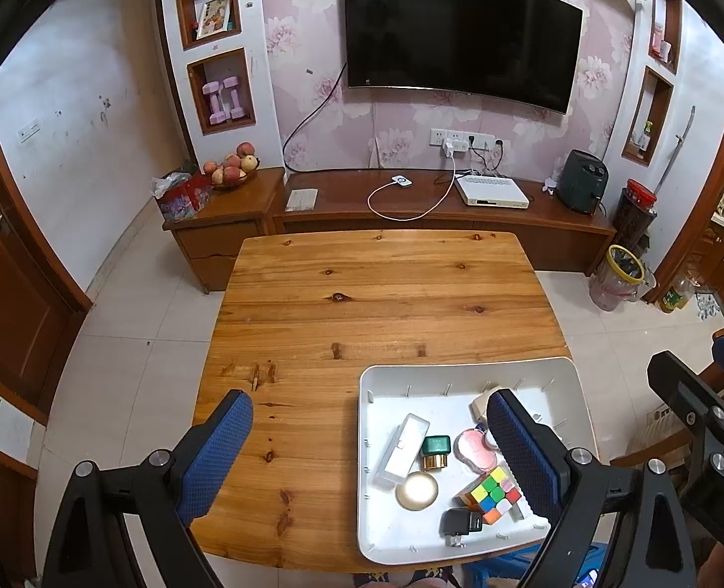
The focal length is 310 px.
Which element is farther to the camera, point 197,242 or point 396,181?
point 396,181

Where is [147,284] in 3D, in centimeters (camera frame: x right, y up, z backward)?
(-127.6, 7.4, -149.9)

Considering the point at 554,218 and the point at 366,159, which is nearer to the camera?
the point at 554,218

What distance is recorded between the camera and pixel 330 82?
110.2cm

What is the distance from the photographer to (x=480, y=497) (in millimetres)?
270

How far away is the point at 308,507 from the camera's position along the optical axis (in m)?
0.316

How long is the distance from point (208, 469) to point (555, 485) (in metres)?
0.101

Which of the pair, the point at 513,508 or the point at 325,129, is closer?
the point at 513,508

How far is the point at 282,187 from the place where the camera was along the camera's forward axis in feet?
4.280

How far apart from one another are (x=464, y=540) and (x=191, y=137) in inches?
65.33

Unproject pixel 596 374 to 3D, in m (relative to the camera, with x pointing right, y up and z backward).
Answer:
(1.064, -0.351, -1.047)

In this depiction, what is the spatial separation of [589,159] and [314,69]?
1366 mm

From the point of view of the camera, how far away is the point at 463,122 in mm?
1225

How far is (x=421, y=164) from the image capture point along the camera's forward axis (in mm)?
1421

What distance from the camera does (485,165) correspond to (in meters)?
1.388

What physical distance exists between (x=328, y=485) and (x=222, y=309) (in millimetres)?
366

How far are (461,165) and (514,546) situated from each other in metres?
1.549

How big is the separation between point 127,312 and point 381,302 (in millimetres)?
1610

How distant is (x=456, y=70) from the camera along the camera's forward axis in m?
0.988

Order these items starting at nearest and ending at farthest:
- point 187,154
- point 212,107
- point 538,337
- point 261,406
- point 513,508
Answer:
point 513,508 < point 261,406 < point 538,337 < point 212,107 < point 187,154

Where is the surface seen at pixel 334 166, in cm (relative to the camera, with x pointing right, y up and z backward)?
(-13.7, 64.5, -144.5)

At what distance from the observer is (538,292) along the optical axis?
542 mm

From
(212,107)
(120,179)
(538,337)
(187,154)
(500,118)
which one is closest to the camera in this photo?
(538,337)
